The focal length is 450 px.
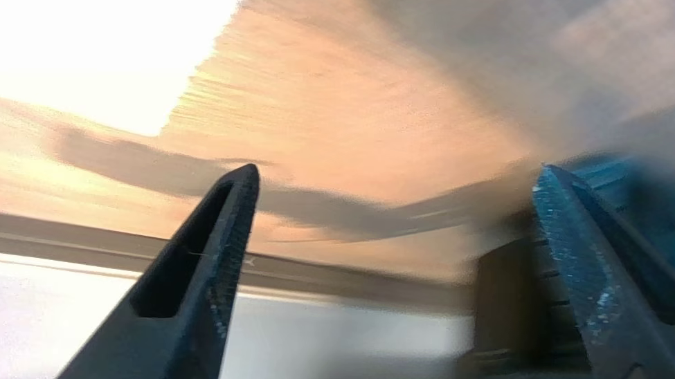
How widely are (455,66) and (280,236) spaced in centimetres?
50.8

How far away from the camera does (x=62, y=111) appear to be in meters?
0.340

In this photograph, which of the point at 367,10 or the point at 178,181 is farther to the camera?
the point at 178,181

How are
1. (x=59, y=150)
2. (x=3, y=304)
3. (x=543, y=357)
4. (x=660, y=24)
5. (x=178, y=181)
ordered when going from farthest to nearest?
(x=3, y=304) → (x=178, y=181) → (x=59, y=150) → (x=543, y=357) → (x=660, y=24)

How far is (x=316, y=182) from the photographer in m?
0.463

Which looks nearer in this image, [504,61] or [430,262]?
[504,61]

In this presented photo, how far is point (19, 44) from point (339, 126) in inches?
7.73

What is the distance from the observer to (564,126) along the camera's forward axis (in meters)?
0.308

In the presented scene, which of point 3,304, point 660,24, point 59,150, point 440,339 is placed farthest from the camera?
point 440,339

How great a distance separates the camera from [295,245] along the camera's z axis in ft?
2.541

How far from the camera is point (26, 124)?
37.1 centimetres

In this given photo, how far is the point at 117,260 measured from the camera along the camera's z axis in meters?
0.684

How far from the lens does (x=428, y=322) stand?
1.001m

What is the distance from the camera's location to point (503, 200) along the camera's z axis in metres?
0.468

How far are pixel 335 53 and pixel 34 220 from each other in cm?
58.5

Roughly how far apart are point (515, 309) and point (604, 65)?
23.2 cm

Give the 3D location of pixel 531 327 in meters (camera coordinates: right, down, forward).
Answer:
(0.163, 0.117, 0.361)

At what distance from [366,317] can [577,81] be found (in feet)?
2.435

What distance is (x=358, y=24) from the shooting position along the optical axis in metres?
0.227

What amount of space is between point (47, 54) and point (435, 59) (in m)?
0.220

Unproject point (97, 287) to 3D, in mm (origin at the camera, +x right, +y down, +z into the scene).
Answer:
(-353, 145, 672)

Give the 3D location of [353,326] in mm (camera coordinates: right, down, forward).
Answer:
(33, 278, 893)

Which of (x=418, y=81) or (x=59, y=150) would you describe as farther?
(x=59, y=150)
